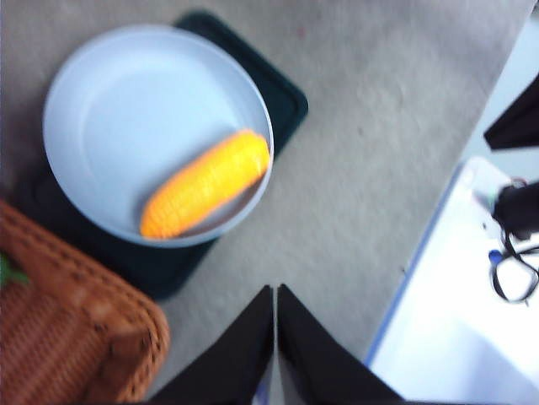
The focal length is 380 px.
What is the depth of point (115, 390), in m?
0.283
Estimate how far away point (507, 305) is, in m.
0.461
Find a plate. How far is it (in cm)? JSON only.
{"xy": [126, 102], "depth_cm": 37.9}
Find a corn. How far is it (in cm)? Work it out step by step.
Position in the image: (206, 184)
Endpoints: (140, 233), (265, 142)
Size in the image = sqrt((265 - 140)**2 + (233 - 142)**2) = 155 px
Physical size ~ 14.3 cm
Distance = focal length * physical size / size in the image = 380 * 14.3 / 155 = 35.1 cm
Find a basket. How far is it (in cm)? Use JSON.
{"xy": [76, 337], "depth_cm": 31.7}
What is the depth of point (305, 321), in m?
0.095
